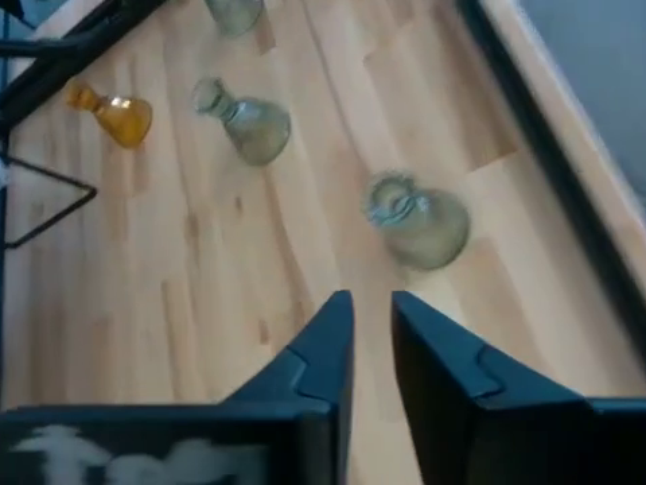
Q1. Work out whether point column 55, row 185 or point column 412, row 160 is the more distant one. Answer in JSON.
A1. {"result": "point column 55, row 185"}

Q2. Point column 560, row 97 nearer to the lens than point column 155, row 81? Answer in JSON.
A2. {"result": true}

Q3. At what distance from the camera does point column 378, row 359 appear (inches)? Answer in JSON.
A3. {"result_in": 14.2}

